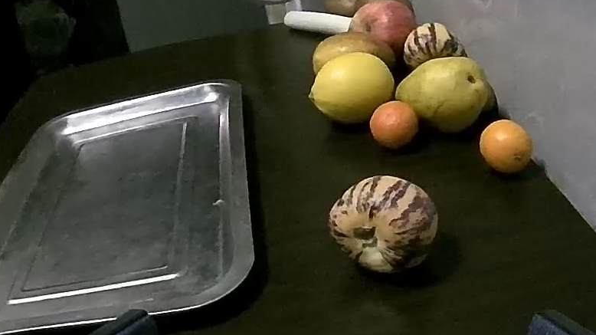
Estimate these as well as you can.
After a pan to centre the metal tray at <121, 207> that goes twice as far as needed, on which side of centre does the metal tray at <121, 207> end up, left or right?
right
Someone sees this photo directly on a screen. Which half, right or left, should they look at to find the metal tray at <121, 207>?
left
